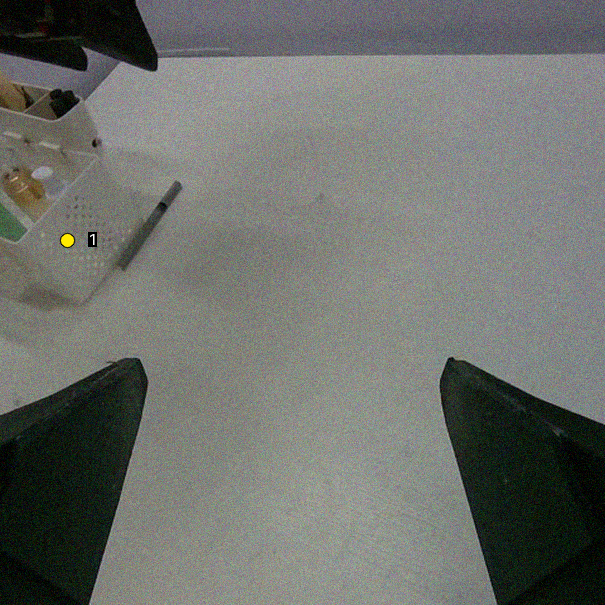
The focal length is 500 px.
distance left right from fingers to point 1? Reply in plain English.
Measured left/right from the fingertips, point 1 sits 8.5 inches left.

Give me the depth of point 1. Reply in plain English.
The photo places point 1 at a depth of 18.8 inches.

